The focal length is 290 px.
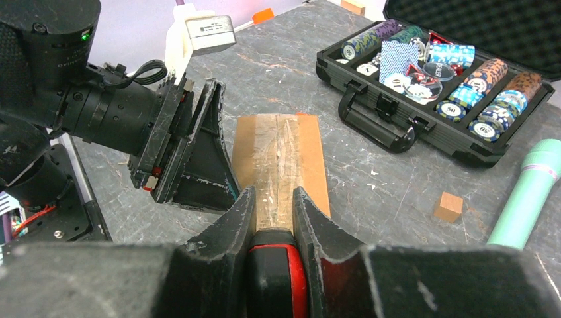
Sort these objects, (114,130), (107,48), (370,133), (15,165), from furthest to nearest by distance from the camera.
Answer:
(107,48) → (370,133) → (15,165) → (114,130)

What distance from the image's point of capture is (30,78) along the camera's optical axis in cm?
16.1

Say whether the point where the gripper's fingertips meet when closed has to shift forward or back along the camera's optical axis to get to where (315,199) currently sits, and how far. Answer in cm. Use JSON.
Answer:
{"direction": "forward", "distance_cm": 12.1}

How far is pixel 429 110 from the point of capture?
41.9 centimetres

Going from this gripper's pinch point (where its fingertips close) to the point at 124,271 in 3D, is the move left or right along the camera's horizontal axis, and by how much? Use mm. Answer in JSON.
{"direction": "left", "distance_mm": 16}

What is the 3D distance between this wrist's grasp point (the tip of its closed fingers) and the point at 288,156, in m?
0.151

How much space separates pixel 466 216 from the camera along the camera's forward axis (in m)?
0.375

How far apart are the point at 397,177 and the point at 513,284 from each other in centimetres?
41.4

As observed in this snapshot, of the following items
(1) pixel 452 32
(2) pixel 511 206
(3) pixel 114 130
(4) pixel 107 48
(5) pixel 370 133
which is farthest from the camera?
(4) pixel 107 48

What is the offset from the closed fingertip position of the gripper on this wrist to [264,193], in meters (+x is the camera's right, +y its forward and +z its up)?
(-0.013, 0.124, -0.015)

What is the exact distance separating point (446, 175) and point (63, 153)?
607 millimetres

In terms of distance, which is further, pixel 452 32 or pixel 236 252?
pixel 452 32

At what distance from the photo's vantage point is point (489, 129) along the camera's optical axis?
0.399 metres

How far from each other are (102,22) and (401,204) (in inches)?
26.42

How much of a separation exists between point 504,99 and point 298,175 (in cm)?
35.2

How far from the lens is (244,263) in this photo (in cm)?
9.4

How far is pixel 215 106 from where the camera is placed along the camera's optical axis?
217 millimetres

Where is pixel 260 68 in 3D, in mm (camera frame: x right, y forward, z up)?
(-40, 606, 193)

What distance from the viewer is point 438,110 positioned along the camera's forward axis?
1.379 feet

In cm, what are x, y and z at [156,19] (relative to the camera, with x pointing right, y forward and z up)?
(-28.2, 65.4, 32.3)

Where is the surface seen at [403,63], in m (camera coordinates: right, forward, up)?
(0.213, 0.484, 0.163)

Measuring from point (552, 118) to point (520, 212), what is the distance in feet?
0.828

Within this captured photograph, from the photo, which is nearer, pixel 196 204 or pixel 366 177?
pixel 196 204

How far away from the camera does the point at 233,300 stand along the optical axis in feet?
0.251

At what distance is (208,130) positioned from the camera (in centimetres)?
22.1

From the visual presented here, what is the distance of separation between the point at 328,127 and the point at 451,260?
1.520 feet
